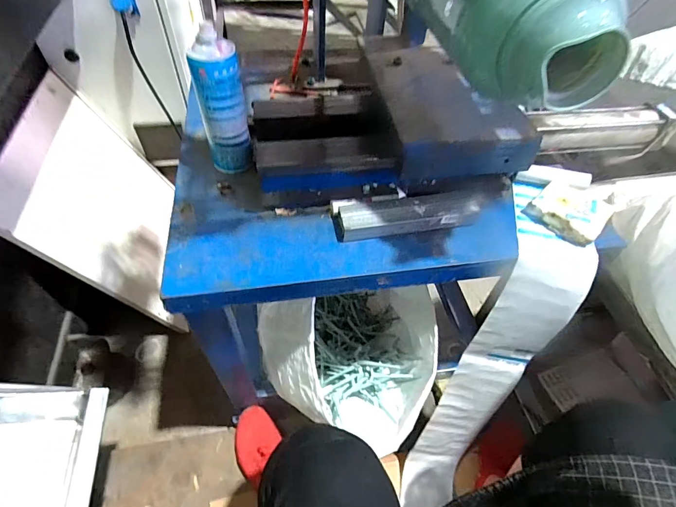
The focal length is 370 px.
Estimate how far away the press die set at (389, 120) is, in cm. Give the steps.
Endpoints: (254, 145), (540, 136)
Physical size ≈ 46.3 cm
Size in pixels = √((540 − 254)² + (145 − 136)²) = 286 px
Distance from the camera = focal length × physical size ÷ size in pixels = 370 × 46.3 ÷ 286 = 59.9 cm
